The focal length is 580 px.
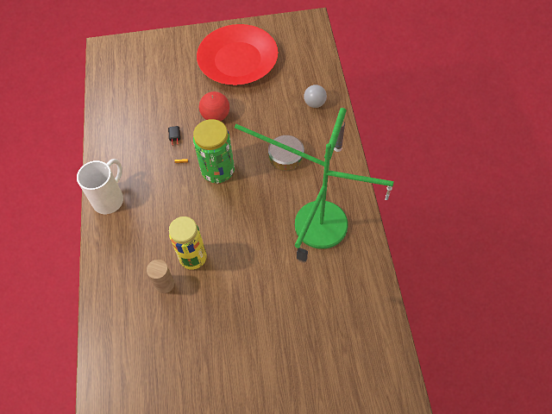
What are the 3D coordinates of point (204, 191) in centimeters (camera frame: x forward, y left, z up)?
(136.3, 16.7, 3.8)

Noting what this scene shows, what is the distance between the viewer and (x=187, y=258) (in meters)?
1.207

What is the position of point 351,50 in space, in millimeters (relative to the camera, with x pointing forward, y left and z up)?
(2800, -361, 751)

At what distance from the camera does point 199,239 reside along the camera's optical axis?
1.182 metres

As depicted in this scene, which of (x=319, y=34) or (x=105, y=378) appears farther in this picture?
(x=319, y=34)

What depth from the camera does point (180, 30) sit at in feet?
5.322

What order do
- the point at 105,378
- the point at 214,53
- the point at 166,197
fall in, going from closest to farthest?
the point at 105,378 → the point at 166,197 → the point at 214,53

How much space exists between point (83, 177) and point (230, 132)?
0.374m

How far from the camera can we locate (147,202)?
1.352m

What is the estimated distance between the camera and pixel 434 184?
2.423 metres

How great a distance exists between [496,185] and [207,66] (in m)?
1.425

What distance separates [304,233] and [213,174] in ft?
1.259

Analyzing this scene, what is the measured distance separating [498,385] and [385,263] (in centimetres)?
104.8

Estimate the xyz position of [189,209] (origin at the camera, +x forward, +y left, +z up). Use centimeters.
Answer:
(134.0, 20.1, -0.5)

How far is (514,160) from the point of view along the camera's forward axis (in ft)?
8.101

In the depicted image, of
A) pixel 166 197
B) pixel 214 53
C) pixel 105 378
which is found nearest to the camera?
pixel 105 378

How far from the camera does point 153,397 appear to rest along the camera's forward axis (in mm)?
1134

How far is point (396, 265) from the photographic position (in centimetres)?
224.9

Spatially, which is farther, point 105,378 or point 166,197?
point 166,197

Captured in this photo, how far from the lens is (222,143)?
4.114 feet

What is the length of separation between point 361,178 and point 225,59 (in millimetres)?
650

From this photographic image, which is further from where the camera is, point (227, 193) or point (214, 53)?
point (214, 53)

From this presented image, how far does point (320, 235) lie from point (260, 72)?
0.499m
